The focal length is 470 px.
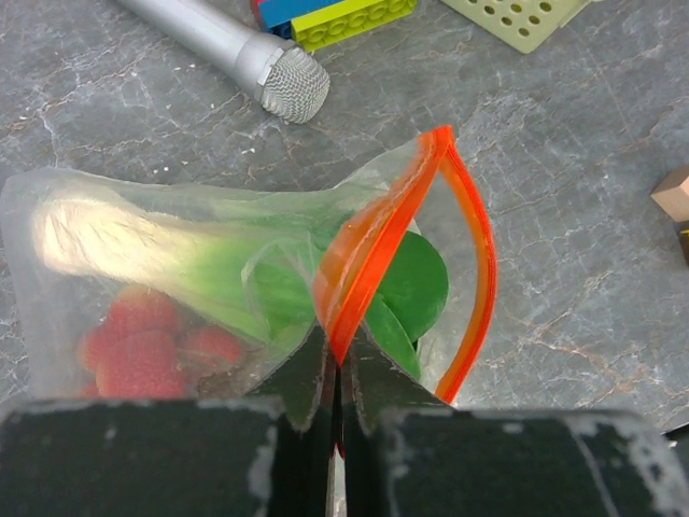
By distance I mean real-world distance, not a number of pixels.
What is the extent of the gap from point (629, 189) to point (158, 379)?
35.8cm

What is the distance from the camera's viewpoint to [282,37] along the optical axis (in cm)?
31.9

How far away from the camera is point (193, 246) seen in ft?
0.898

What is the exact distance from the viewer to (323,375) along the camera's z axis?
3.62 inches

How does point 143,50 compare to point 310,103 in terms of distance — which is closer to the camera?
point 310,103

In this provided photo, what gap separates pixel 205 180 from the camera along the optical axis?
324mm

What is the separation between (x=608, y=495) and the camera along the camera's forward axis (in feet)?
0.097

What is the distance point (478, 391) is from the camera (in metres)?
0.327

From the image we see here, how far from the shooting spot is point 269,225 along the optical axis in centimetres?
28.3

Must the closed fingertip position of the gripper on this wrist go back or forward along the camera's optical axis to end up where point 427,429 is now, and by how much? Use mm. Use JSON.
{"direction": "back", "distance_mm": 117}

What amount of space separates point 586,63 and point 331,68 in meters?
0.201

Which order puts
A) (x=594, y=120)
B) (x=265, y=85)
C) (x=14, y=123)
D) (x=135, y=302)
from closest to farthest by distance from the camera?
(x=135, y=302), (x=265, y=85), (x=14, y=123), (x=594, y=120)

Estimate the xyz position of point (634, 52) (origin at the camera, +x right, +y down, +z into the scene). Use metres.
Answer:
(0.231, -0.164, 0.367)

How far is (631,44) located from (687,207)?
0.456 ft

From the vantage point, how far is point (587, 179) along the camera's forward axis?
351mm

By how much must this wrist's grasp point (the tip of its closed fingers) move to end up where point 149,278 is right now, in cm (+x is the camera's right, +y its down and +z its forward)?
(-11.3, -0.7, 12.3)

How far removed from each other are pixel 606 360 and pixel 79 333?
358 mm

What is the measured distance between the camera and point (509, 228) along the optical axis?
0.341 m

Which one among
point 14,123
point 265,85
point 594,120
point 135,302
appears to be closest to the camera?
point 135,302

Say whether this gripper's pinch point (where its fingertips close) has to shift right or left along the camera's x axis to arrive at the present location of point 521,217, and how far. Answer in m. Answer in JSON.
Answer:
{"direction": "right", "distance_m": 0.132}

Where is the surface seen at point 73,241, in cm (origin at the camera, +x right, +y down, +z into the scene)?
(-16.0, -1.0, 27.4)

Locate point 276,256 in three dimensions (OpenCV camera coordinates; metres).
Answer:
(-0.039, -0.001, 0.268)

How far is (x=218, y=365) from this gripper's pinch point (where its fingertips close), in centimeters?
15.0

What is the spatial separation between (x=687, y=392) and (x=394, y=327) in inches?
10.78

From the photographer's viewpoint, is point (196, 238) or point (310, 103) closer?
point (196, 238)

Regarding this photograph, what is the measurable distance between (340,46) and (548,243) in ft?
0.695

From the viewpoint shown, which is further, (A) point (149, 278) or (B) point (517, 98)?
(B) point (517, 98)
